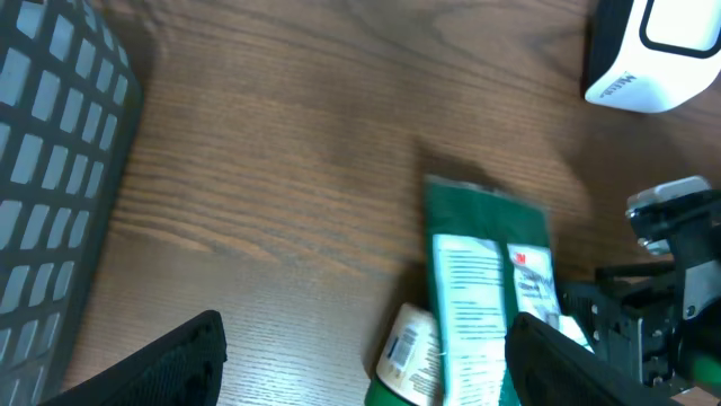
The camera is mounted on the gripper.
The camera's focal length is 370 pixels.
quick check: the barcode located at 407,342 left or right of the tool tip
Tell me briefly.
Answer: Right!
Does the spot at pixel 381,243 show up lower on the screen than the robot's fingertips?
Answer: No.
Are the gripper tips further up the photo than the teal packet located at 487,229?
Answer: No.
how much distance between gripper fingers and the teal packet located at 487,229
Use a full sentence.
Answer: The fingertips are 176 mm from the teal packet located at 487,229.
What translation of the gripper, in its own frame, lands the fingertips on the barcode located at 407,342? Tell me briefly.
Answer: Go 32 mm right, 132 mm down and 121 mm forward.
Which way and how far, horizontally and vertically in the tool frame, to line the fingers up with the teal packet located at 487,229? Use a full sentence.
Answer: It's 85 mm right and 53 mm down in the gripper's frame.
